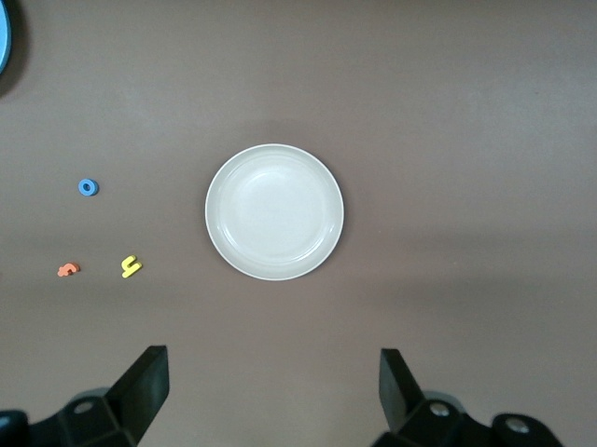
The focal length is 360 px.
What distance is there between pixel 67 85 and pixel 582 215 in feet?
2.551

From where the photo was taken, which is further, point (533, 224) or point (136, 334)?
point (136, 334)

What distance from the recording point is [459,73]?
0.498 metres

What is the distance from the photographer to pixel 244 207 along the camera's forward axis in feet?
1.759

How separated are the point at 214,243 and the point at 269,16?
334 millimetres

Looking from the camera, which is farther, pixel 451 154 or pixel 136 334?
pixel 136 334

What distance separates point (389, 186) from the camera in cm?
52.9

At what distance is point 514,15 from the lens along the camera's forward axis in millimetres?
483

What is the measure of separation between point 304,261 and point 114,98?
1.199 feet

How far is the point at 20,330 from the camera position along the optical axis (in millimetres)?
591

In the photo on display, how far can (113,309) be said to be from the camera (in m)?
0.580

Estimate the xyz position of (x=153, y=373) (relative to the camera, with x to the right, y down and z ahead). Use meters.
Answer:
(-0.055, 0.056, 0.134)

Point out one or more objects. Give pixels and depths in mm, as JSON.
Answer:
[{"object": "beige plate", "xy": [274, 212], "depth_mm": 537}]

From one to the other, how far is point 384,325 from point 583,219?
0.333m

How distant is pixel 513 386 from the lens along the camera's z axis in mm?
577

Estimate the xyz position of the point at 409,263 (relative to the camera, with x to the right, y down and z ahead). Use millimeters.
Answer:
(166, 58, 548)

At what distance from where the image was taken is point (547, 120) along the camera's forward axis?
505mm

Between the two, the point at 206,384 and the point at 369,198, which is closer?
the point at 369,198
